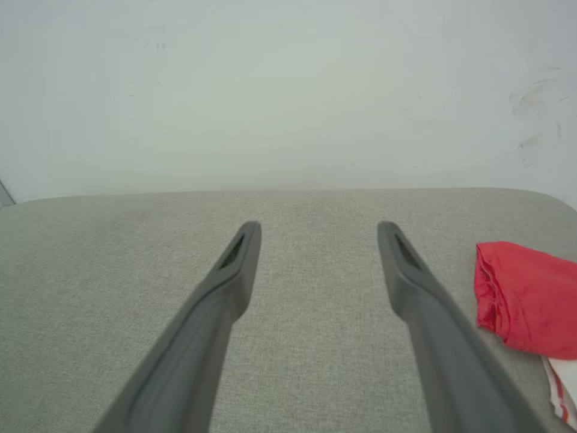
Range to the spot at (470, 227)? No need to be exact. Roughly 37 centimeters from the viewpoint.
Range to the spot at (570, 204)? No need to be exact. Roughly 61 centimeters from the viewpoint.
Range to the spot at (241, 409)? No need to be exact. Roughly 23 centimeters from the viewpoint.
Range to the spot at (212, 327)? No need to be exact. Roughly 7 centimeters from the viewpoint.
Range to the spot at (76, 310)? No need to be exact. Roughly 33 centimeters from the viewpoint.
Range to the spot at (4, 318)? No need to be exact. Roughly 33 centimeters from the viewpoint.
